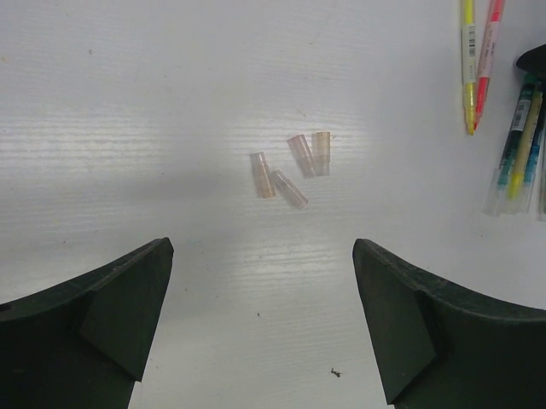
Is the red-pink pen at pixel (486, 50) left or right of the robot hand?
Right.
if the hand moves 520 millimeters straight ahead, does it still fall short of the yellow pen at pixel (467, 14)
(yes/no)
No.
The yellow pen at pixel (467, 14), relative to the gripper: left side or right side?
Right.
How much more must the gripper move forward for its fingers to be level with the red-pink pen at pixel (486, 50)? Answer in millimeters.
Roughly 207 millimeters.
